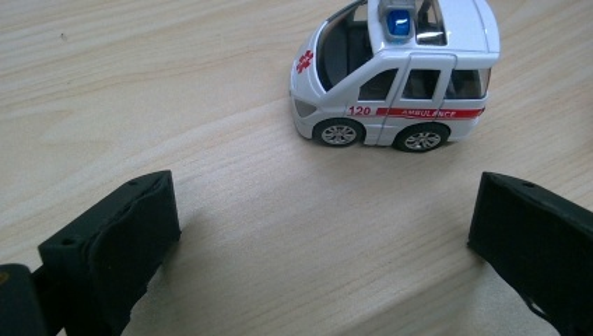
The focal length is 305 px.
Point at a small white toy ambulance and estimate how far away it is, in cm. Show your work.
Pixel: (396, 77)
Opposite edges: (291, 76), (489, 76)
Span in the image = 489 - 291 = 198 px
Physical span: about 5.9 cm
Depth = focal length * physical span / span in the image = 305 * 5.9 / 198 = 9.1 cm
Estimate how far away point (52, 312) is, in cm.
5.3
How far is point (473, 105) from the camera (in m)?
0.089
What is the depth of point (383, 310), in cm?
8.7
